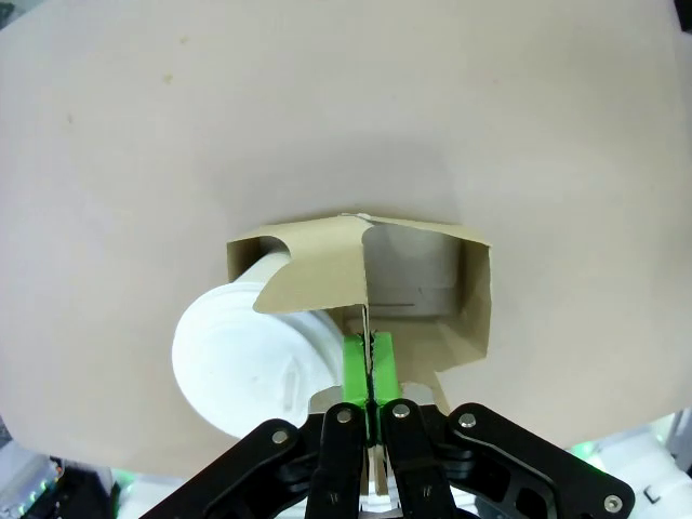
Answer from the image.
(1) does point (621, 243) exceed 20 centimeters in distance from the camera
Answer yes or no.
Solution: yes
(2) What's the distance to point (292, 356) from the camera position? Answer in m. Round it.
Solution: approximately 0.17 meters
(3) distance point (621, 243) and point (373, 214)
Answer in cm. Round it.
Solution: approximately 25 centimeters
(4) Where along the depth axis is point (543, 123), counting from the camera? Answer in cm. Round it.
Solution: approximately 31 centimeters
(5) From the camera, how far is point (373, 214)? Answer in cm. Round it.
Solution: approximately 33 centimeters
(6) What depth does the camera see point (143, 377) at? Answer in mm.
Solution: approximately 380 millimeters
